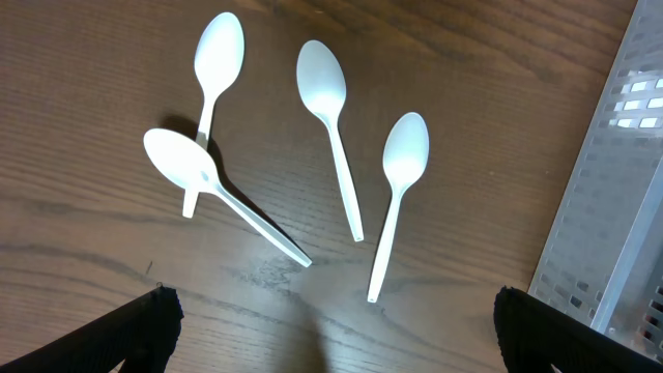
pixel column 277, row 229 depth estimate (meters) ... 0.291
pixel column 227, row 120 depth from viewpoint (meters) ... 0.275
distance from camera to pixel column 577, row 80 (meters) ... 0.274
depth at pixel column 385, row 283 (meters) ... 0.301
